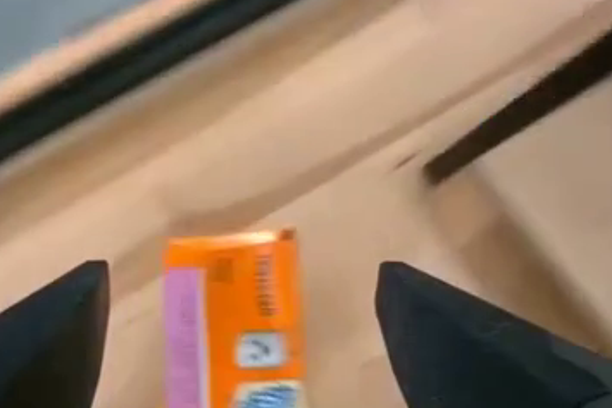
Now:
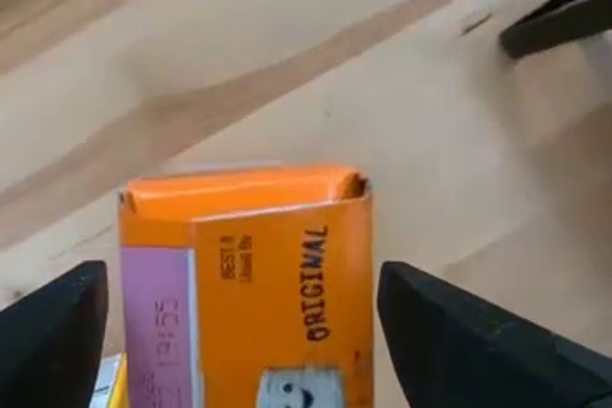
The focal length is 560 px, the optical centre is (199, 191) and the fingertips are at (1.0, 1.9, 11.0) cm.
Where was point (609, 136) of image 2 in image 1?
[505, 242]
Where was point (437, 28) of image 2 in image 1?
[376, 165]
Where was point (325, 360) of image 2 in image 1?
[276, 327]
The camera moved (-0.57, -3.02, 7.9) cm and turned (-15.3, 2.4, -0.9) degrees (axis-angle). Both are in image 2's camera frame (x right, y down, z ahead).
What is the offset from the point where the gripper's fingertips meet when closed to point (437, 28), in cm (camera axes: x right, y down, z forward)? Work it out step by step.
Match in image 1: (376, 165)
Lens distortion: small
With the camera's turn undone = (376, 165) rotated by (15.3, -2.4, 0.9) degrees = (360, 14)
Disparity in x = 360 - 437 = -77 px
Pixels from centre = 360 - 199 = 161 px
Depth = (focal length × move right - pixels from centre × move ahead) / disparity = (560 × (-0.57) - 161 × 7.9) / (-77) = (-319.2 - 1271.9) / (-77) = -1591.1 / (-77) = 20.7 cm
Right of the camera = (x - centre x) × depth / focal length = (437 - 199) × 20.7 / 560 = 8.8 cm
Down from the camera = (y - centre y) × depth / focal length = (28 - 191) × 20.7 / 560 = -6.0 cm
From the fingertips = (right, down, depth) - fingertips = (8.8, -6.0, 20.7) - (1.0, 1.9, 11.0) = (7.8, -7.9, 9.7) cm
Between the fingers? no
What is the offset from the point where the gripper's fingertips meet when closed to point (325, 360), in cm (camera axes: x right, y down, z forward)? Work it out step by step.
Match in image 1: (276, 327)
Lens distortion: small
With the camera's turn undone = (276, 327) rotated by (15.3, -2.4, 0.9) degrees = (249, 176)
Disparity in y = 176 - 360 = -184 px
Pixels from centre = 176 - 191 = -15 px
Depth = (focal length × move down - pixels from centre × move ahead) / disparity = (560 × (-3.02) - (-15) × 7.9) / (-184) = (-1691.2 - (-118.5)) / (-184) = -1572.7 / (-184) = 8.5 cm
Right of the camera = (x - centre x) × depth / focal length = (325 - 199) × 8.5 / 560 = 1.9 cm
Down from the camera = (y - centre y) × depth / focal length = (360 - 191) × 8.5 / 560 = 2.6 cm
From the fingertips = (right, down, depth) - fingertips = (1.9, 2.6, 8.5) - (1.0, 1.9, 11.0) = (0.9, 0.7, -2.5) cm
Between the fingers? maybe
